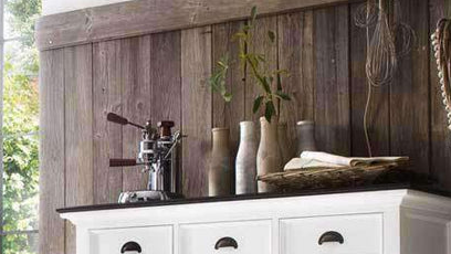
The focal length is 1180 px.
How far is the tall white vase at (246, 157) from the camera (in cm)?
419.1
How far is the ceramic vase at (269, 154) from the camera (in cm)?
411.3
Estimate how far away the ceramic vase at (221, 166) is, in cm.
431.6
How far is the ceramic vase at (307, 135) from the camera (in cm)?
413.3
